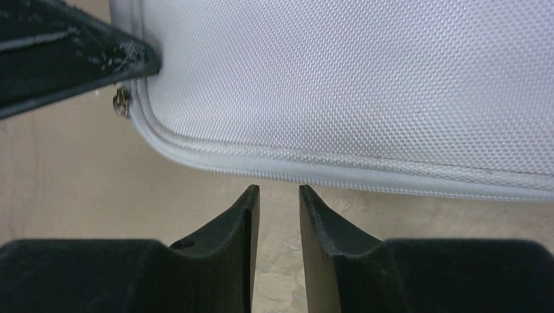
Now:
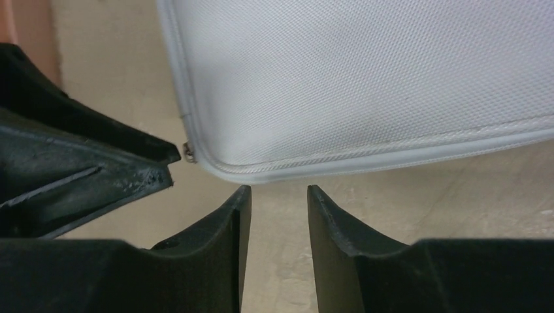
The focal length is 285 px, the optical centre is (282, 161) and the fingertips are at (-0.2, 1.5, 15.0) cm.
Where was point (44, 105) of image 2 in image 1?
out of view
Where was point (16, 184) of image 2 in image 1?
out of view
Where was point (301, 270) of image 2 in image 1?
[283, 263]
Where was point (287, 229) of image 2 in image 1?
[270, 217]
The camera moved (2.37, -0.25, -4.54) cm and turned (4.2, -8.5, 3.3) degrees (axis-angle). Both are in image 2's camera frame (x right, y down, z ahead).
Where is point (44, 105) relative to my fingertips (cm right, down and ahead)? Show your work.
In image 1: out of view, so can't triangulate
Depth by eye ≈ 17.0 cm
Right of the camera ≈ -14.4 cm
Down from the camera ≈ -3.4 cm
Offset = (right, down, depth) − fingertips = (-14.4, -3.4, 17.0) − (-0.2, 1.5, 15.0) = (-14.2, -4.9, 2.0) cm
If I closed now, would that point be between the fingertips? no
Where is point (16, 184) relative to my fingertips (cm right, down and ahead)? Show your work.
In image 1: out of view, so can't triangulate
Depth by eye ≈ 13.2 cm
Right of the camera ≈ -12.5 cm
Down from the camera ≈ 1.1 cm
Offset = (right, down, depth) − fingertips = (-12.5, 1.1, 13.2) − (-0.2, 1.5, 15.0) = (-12.3, -0.4, -1.8) cm
If I closed now, would that point be between the fingertips? no
